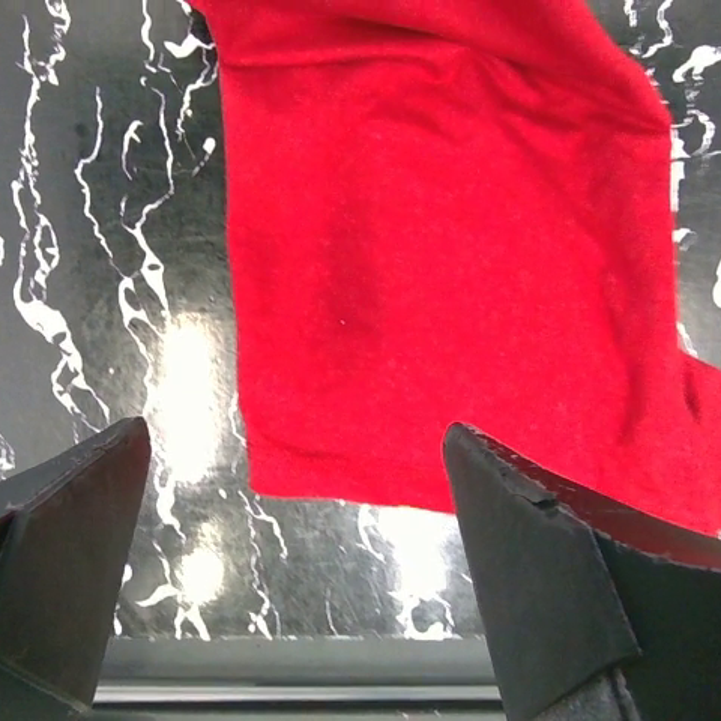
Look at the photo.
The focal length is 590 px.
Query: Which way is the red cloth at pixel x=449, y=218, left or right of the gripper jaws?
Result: right
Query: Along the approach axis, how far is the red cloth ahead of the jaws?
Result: 0.154 m
